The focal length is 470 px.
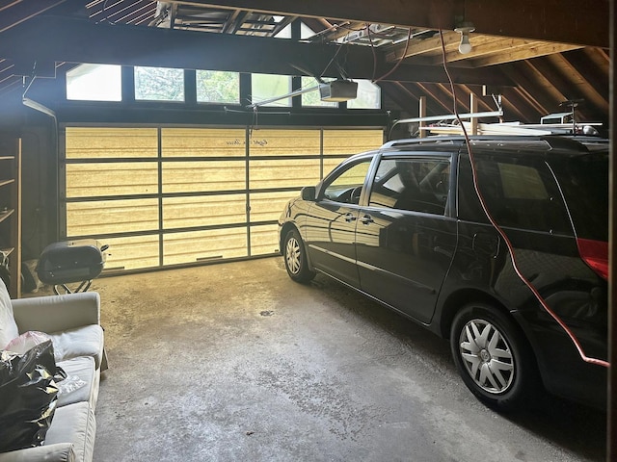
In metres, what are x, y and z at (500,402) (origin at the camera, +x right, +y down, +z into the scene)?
(1.14, 1.02, 2.81)

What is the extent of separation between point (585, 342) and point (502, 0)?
1913mm

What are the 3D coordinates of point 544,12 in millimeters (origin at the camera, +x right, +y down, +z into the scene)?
(1390, -1294, 2787)

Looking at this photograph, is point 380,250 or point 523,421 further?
point 380,250

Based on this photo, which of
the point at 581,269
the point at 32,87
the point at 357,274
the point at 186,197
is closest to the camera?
the point at 581,269

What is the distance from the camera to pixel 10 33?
345 centimetres

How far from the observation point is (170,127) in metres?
6.47

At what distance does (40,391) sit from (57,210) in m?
4.58

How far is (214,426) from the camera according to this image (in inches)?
109

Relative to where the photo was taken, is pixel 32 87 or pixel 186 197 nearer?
pixel 32 87

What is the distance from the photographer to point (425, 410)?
293cm

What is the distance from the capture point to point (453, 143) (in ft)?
11.0

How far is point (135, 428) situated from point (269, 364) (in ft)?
3.63

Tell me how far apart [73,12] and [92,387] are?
3.04m

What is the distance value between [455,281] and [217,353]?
1951mm

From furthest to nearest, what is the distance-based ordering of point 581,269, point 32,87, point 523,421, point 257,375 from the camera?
1. point 32,87
2. point 257,375
3. point 523,421
4. point 581,269

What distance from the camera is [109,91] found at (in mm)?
6152

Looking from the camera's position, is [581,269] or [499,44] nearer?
[581,269]

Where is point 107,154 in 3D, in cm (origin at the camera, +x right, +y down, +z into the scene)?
(-262, -100, 616)

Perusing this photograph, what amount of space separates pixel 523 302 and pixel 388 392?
3.59 ft

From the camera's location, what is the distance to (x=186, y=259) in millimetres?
6785

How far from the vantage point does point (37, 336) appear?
2.79m

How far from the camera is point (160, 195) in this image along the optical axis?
6.55 meters
